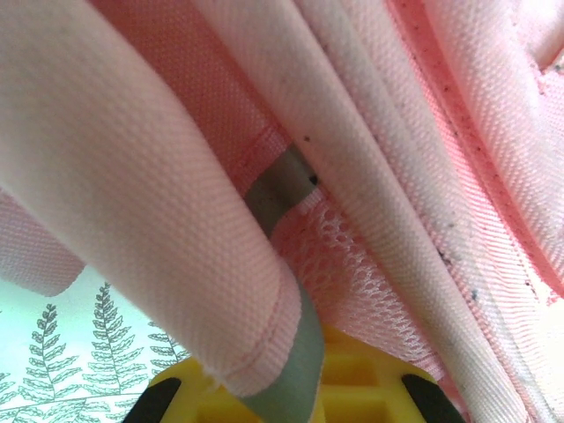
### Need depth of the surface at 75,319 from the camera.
4.7 in.

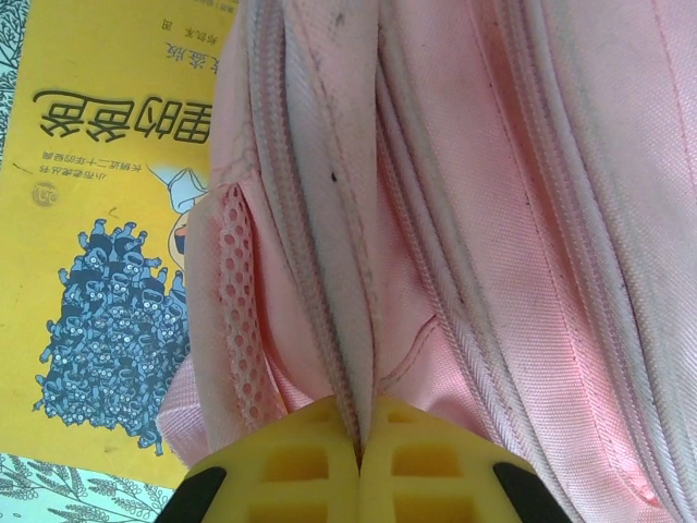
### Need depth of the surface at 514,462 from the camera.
2.5 in.

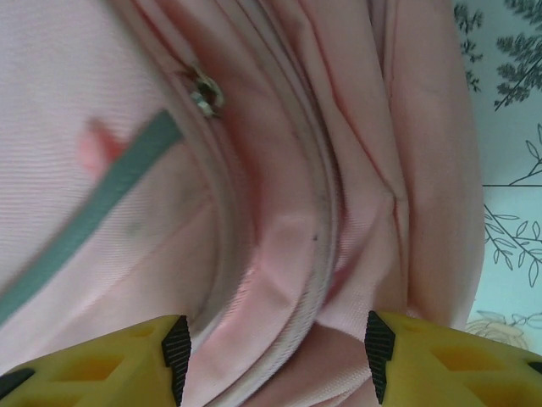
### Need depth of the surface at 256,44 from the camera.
3.7 in.

